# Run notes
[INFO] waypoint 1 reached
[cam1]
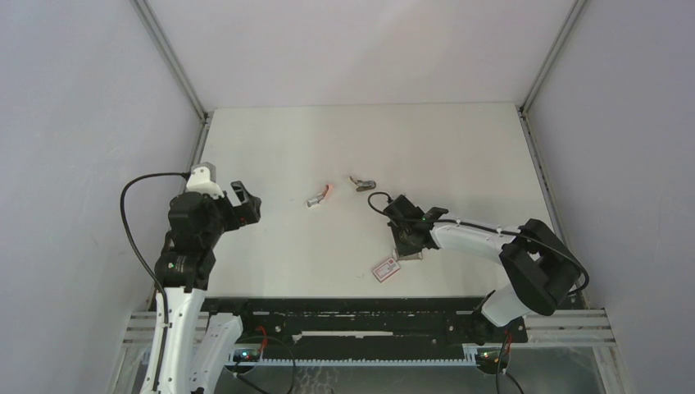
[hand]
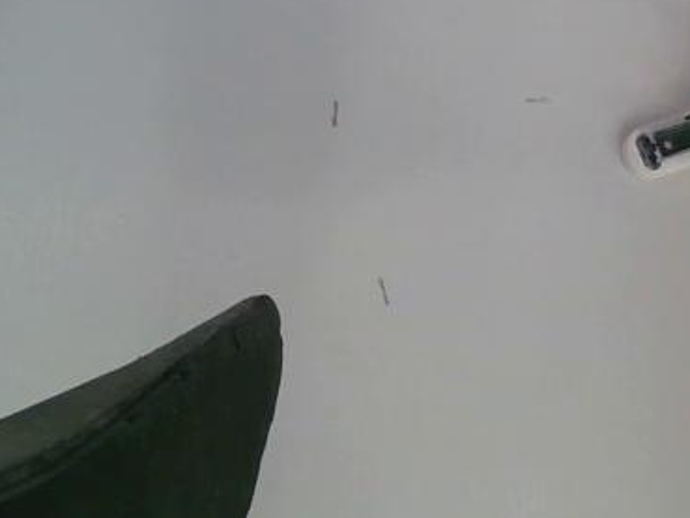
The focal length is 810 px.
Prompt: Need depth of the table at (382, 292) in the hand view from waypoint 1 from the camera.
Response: I'd estimate 37.1 centimetres.

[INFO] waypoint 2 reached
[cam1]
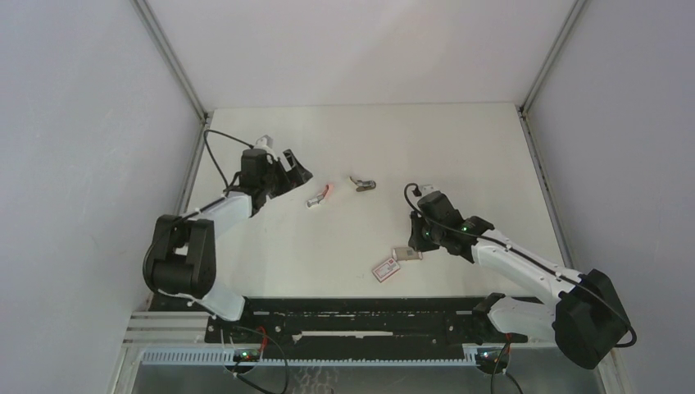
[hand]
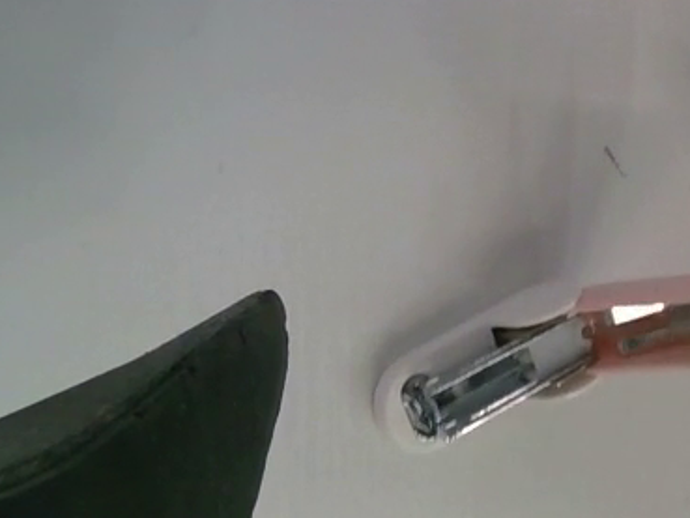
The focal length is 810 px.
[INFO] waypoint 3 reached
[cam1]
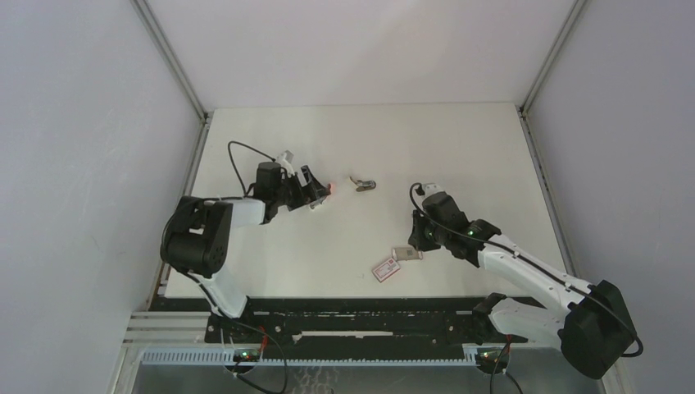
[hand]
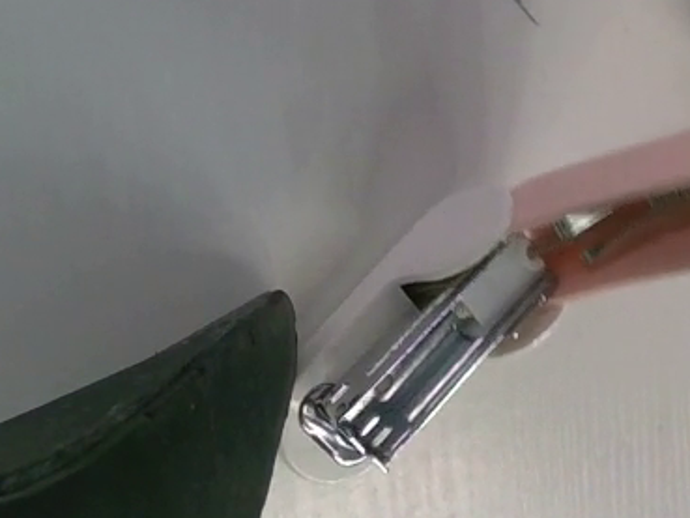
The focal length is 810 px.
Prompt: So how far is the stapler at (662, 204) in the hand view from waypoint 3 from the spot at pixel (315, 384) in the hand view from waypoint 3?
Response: 7.7 centimetres or so.

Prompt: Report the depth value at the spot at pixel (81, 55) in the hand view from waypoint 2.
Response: It's roughly 19.7 centimetres from the lens.

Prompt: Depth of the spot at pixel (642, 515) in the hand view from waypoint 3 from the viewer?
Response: Approximately 22.2 centimetres.

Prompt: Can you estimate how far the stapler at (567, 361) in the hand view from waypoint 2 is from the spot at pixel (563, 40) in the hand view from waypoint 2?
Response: About 9.9 centimetres apart.

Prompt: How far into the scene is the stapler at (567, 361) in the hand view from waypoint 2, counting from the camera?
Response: Close to 22.2 centimetres.

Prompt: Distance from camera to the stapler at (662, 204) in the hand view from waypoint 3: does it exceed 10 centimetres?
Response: Yes

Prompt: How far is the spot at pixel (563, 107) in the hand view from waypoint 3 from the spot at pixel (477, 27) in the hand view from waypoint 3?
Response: About 3.1 centimetres apart.

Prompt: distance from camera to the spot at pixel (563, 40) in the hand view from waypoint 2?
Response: Estimated at 24.1 centimetres.

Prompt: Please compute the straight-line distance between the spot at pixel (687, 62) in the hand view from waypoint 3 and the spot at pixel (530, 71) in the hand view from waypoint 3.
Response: It's about 5.9 centimetres.

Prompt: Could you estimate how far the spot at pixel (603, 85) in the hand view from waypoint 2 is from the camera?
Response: Somewhere near 24.8 centimetres.

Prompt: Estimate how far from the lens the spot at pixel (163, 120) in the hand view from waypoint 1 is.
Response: Maybe 38.1 centimetres.

